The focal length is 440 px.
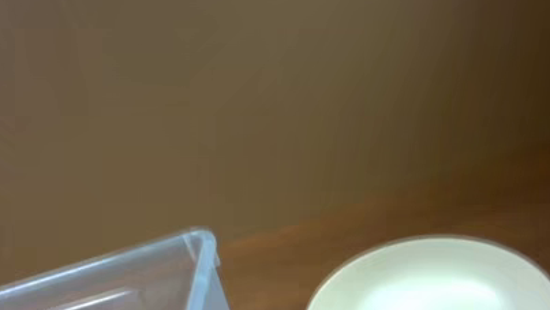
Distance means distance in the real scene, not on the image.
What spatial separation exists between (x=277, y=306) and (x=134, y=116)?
12.34 inches

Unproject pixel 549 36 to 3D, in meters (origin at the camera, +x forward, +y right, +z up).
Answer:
(0.588, 0.359, 0.155)

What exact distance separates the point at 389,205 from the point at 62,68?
47.4 cm

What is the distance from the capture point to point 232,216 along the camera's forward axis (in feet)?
2.161

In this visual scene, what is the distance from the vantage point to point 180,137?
0.613 meters

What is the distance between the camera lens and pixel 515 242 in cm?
46.4

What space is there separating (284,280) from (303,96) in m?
0.242

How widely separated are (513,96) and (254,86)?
1.171ft

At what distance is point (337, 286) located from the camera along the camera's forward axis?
427 millimetres

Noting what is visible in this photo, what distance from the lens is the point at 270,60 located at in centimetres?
58.3

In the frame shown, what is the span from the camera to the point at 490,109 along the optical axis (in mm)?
620

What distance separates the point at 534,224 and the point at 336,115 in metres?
0.273

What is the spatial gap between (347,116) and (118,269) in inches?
13.97

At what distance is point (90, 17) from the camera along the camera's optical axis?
0.555 m

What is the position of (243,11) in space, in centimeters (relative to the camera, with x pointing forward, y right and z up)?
(56.0, -3.9, 17.6)

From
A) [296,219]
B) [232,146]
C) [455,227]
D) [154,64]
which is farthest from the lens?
[296,219]

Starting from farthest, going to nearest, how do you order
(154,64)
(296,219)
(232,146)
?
(296,219), (232,146), (154,64)

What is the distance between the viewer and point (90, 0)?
0.548 meters

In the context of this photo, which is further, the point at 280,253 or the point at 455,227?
the point at 280,253

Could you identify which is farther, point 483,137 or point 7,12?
point 483,137

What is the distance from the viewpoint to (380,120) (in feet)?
2.027

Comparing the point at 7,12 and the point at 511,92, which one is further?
the point at 511,92

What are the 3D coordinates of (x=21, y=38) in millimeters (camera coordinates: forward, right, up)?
(560, -318, 145)
